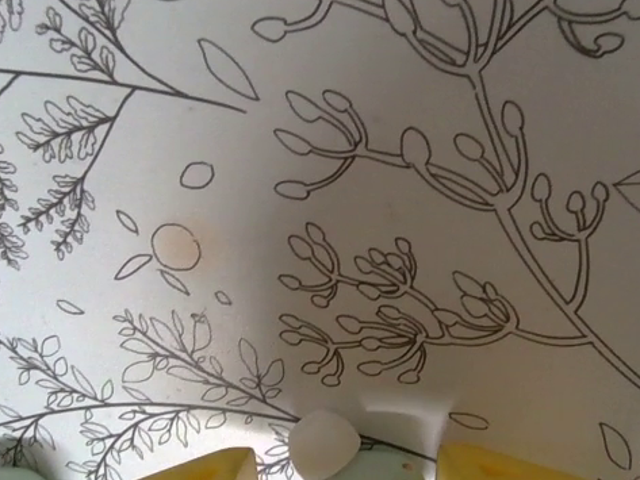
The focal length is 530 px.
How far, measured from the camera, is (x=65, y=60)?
85 millimetres

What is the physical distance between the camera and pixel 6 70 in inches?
3.47

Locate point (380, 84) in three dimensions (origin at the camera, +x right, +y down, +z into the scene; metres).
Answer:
(0.009, -0.022, 0.075)

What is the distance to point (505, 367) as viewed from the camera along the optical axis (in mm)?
84

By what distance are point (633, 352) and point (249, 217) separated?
0.209 ft

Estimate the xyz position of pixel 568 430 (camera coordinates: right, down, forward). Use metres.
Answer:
(0.042, 0.032, 0.085)

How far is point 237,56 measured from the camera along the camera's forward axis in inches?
3.07

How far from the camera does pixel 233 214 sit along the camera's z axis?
87 millimetres

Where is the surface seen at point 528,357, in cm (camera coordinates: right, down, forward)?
(3.4, 1.9, 8.3)

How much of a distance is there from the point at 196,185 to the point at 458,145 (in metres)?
0.04

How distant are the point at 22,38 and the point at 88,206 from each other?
28mm

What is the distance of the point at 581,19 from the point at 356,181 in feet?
0.12

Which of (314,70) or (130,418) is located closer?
(314,70)

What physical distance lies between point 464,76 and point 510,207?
20 millimetres

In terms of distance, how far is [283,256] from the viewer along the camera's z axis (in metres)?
0.09

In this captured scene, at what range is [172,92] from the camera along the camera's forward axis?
82mm

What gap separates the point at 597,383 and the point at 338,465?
0.05 meters

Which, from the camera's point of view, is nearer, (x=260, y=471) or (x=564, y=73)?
(x=564, y=73)

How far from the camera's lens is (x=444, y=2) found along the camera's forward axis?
69 millimetres

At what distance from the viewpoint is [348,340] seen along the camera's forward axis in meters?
0.09

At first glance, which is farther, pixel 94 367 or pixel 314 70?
pixel 94 367
